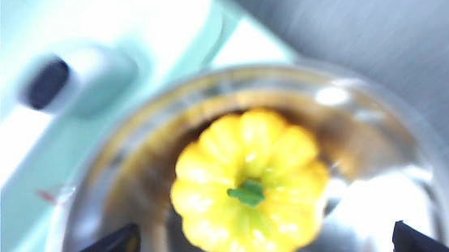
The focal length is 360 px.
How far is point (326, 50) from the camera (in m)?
0.278
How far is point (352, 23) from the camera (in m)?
0.277
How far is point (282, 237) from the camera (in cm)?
17.1
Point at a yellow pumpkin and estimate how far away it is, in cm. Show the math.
Pixel: (249, 188)
Edges: (180, 216), (321, 162)
Size in pixels = sqrt((321 - 180)**2 + (216 - 162)**2) = 151 px
Real size ~ 7.2 cm
Depth = focal length * real size / size in pixels = 360 * 7.2 / 151 = 17.2 cm
